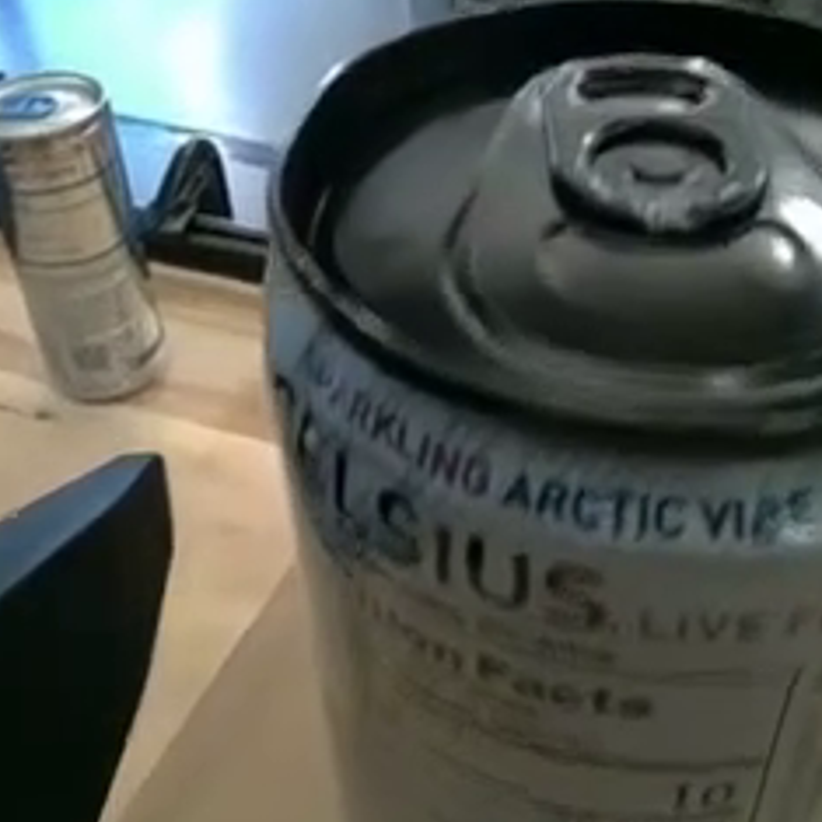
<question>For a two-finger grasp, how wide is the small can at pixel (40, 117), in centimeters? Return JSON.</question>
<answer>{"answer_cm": 4.6}</answer>
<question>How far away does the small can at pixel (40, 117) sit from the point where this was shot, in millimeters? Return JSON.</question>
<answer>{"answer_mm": 432}</answer>
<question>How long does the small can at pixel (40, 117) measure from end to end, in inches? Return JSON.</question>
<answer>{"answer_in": 5.5}</answer>
